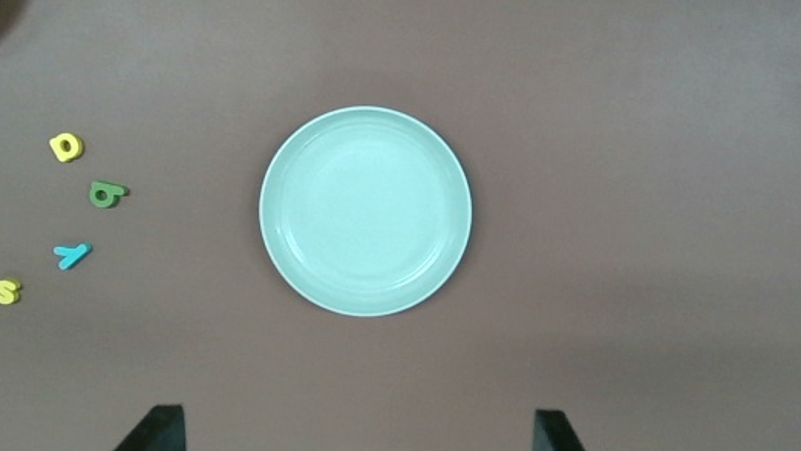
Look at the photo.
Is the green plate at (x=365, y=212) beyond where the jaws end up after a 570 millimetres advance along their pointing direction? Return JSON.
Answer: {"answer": false}
